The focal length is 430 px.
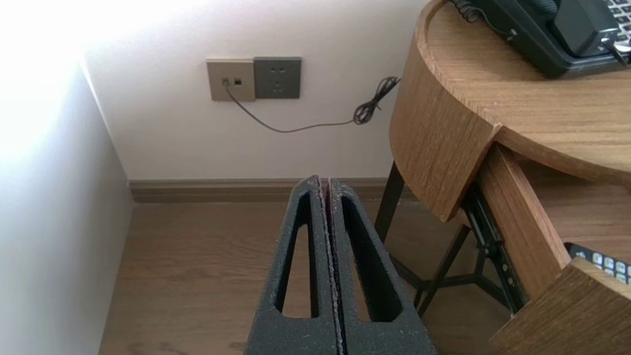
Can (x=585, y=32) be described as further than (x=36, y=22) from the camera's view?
No

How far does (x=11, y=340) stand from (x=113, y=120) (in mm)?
460

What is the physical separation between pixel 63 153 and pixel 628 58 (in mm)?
760

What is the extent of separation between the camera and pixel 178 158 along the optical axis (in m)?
0.928

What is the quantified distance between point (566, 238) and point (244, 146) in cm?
64.7

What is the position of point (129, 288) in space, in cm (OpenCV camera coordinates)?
(-39.2, 23.2, 84.4)

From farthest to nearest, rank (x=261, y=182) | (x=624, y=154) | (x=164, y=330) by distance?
(x=261, y=182) > (x=164, y=330) > (x=624, y=154)

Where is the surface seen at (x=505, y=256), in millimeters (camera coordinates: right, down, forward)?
(184, 77, 417)

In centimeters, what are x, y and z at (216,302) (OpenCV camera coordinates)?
(-20.6, 25.9, 84.2)

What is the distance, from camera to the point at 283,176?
39.69 inches

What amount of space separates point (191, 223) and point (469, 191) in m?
0.695

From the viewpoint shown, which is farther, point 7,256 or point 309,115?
point 309,115

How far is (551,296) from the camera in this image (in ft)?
1.077

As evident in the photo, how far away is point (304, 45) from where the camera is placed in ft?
2.461

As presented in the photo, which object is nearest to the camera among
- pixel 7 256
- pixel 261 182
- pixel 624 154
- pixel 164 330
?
pixel 624 154

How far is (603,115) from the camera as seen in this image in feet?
1.403

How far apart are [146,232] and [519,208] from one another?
806 mm

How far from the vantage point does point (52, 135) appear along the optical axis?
62.0 cm

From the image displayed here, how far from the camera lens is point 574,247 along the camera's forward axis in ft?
1.351

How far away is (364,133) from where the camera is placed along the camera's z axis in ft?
3.048

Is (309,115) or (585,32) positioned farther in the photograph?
(309,115)

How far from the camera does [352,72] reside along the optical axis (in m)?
0.806

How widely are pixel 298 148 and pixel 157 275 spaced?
1.358 feet
